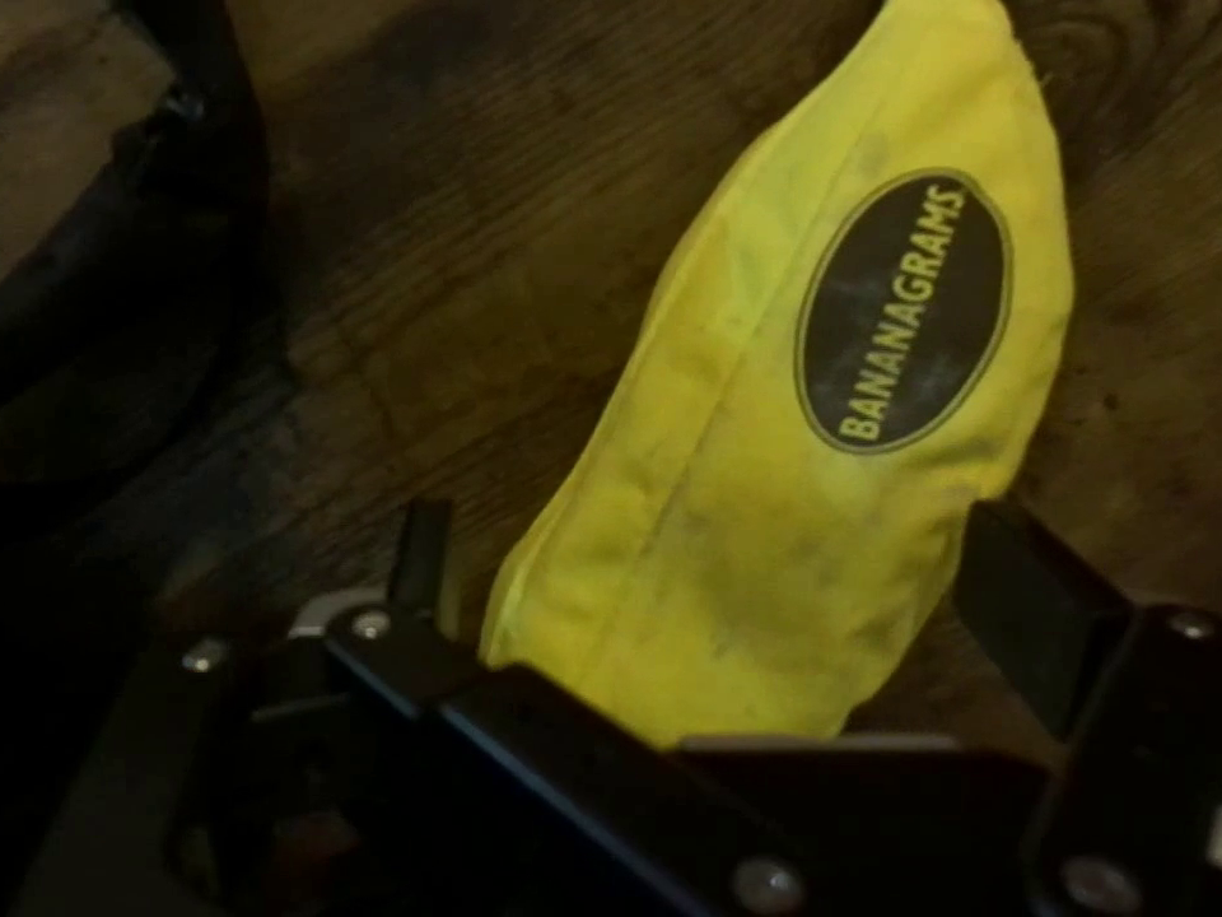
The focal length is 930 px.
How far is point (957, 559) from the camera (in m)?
0.178
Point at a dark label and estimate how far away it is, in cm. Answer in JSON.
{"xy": [904, 297], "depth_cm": 16.9}
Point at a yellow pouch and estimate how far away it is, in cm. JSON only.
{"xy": [728, 571], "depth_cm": 17.9}
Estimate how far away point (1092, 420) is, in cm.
23.1
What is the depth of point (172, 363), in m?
0.206
